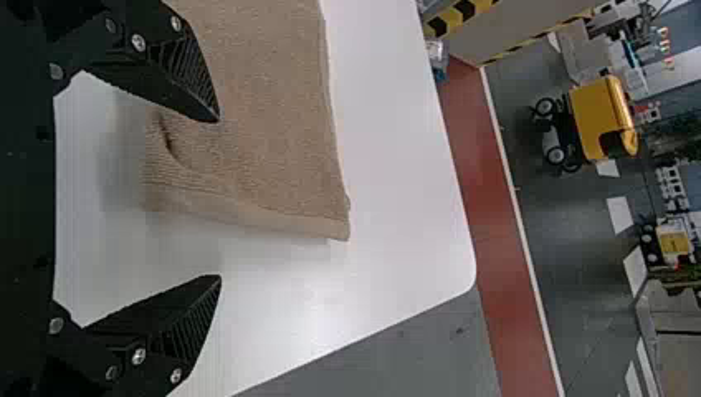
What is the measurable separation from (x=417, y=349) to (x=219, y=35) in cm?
158.0

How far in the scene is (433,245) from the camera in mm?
406

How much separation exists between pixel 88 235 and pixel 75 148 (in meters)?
0.05

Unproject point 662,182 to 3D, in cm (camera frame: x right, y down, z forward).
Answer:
(1008.3, -46.9, 1170.7)

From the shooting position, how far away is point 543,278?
9.577 feet

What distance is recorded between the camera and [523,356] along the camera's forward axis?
7.708 feet

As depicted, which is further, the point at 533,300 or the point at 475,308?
the point at 533,300

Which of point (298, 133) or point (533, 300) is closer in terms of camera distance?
point (298, 133)

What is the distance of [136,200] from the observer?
210 mm

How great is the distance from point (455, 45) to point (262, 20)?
96.24 inches

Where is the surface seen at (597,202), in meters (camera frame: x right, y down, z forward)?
(3.477, 0.081, 5.121)

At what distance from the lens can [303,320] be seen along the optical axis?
26.6cm

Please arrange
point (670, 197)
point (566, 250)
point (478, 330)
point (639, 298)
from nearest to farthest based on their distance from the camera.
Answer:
1. point (478, 330)
2. point (566, 250)
3. point (639, 298)
4. point (670, 197)

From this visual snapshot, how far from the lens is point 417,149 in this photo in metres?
0.43

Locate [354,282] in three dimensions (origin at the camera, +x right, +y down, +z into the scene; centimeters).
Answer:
(-0.1, 7.3, 31.0)

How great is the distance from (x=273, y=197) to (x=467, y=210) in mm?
2130

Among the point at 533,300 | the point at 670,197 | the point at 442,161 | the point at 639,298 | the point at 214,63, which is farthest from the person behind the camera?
the point at 670,197

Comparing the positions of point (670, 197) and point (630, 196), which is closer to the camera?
point (630, 196)

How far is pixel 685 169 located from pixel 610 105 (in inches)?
451.14

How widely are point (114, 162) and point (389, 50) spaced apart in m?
0.34

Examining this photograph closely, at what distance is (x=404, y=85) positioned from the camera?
1.455 feet

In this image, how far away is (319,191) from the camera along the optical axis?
0.29m

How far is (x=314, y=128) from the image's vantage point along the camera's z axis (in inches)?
11.82
